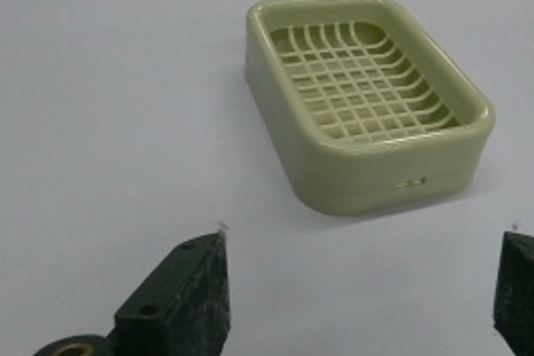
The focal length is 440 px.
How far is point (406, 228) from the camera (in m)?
0.179
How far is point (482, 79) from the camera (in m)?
0.253
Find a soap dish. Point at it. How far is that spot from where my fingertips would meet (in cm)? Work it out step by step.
Where the fingertips would meet: pixel (353, 266), depth ≈ 11.4 cm
Soap dish: pixel (377, 111), depth ≈ 20.2 cm
Ahead = object depth - fingertip depth = 20.2 - 11.4 = 8.8 cm
Right of the fingertips ≈ 1.9 cm
Down from the fingertips ≈ -6.6 cm
Distance = √(ahead² + right² + down²) = √(8.8² + 1.9² + (-6.6)²) = 11.2 cm
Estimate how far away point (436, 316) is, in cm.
15.5
